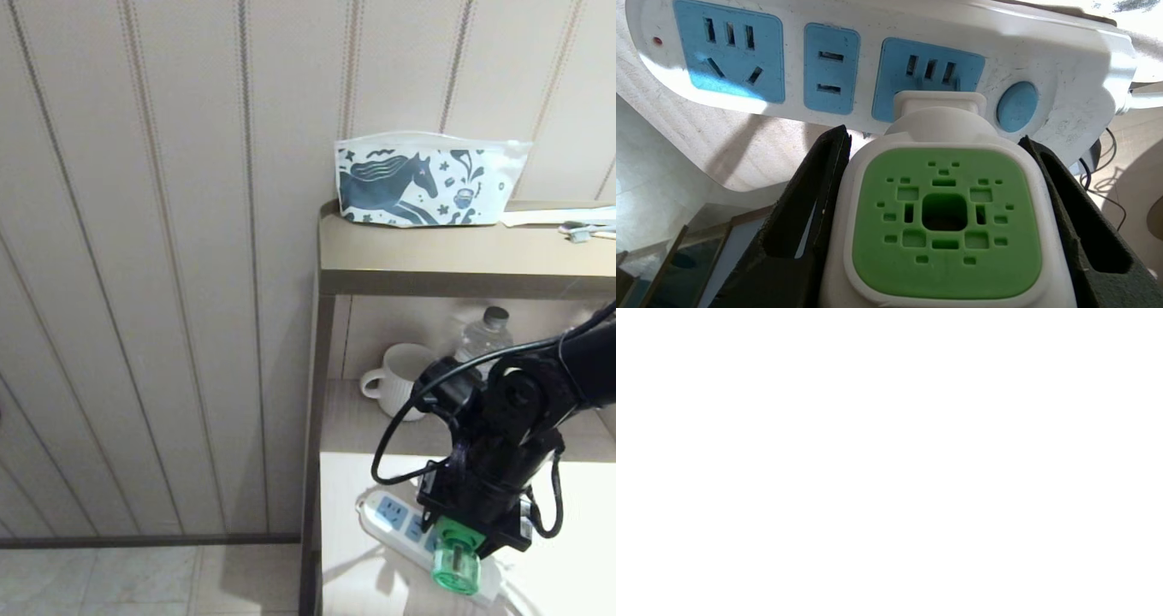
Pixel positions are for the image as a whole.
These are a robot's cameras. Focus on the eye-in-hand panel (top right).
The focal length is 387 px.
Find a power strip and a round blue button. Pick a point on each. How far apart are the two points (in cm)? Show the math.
Power strip: pixel (875, 21), depth ≈ 13.2 cm
Round blue button: pixel (1018, 107), depth ≈ 15.0 cm
Gap in the image plane ≈ 6.0 cm
Depth gap = 15.0 - 13.2 = 1.8 cm
Total distance = √(gap in the image plane² + depth gap²) = √(6.0² + 1.8²) = 6.3 cm
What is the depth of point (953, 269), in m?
0.07
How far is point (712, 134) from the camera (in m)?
0.21
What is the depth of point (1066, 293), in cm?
7.3
